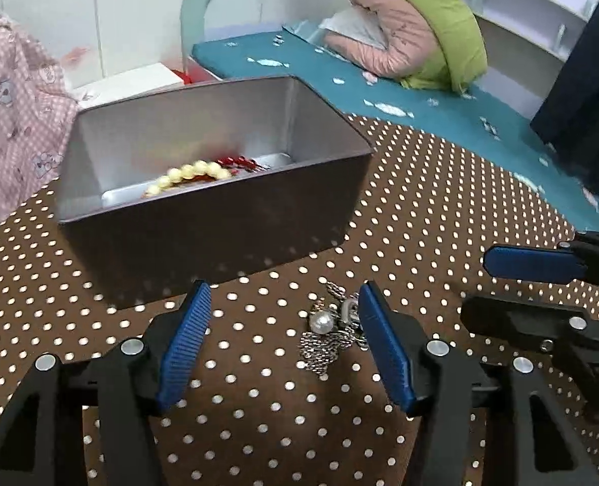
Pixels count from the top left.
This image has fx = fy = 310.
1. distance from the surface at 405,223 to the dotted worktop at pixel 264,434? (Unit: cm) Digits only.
15.8
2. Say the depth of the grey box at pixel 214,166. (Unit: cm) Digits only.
19.4
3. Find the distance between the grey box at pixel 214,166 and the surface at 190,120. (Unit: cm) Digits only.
3.4
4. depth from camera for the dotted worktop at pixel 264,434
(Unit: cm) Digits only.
11.6
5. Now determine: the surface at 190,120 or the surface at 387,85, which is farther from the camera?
surface at 387,85
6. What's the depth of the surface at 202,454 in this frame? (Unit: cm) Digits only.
10.6
